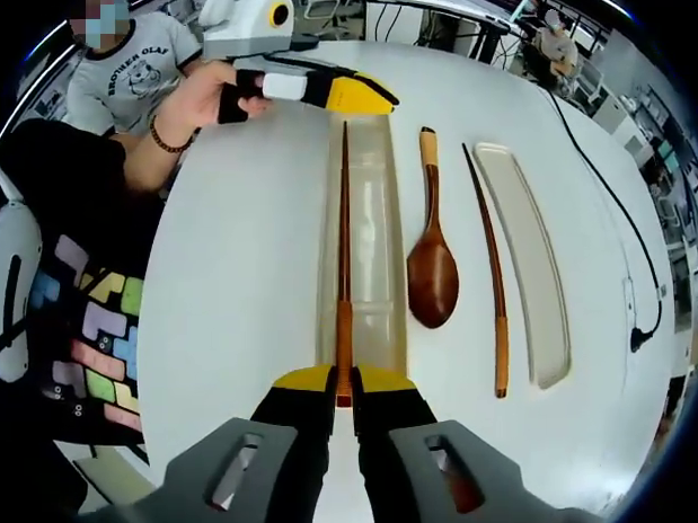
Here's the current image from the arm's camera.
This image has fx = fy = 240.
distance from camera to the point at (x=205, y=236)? 16.8 centimeters
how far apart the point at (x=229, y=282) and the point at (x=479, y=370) 19.0 centimeters
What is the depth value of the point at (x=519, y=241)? 16.6 centimeters
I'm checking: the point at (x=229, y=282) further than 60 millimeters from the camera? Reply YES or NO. YES
